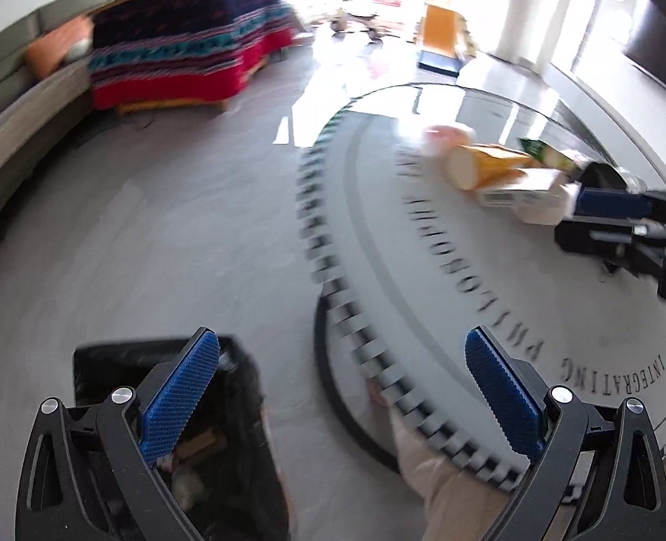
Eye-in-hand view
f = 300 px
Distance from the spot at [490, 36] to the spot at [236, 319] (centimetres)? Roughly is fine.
Straight line: 377 cm.
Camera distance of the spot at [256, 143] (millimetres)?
The depth is 1071 mm.
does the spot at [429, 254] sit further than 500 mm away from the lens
No
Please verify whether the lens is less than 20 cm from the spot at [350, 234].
No
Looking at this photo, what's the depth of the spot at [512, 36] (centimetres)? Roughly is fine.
I'd say 213 cm.
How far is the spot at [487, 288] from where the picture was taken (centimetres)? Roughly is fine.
Looks like 26 cm.
